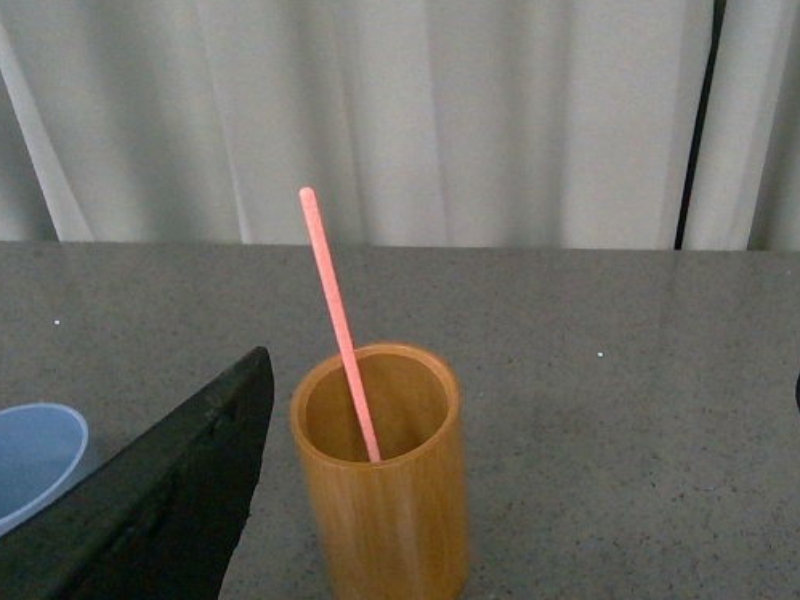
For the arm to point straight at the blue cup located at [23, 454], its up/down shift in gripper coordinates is 8.1 inches down.
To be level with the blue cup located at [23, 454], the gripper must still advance 6.0 inches.
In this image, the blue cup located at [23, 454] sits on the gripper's left.
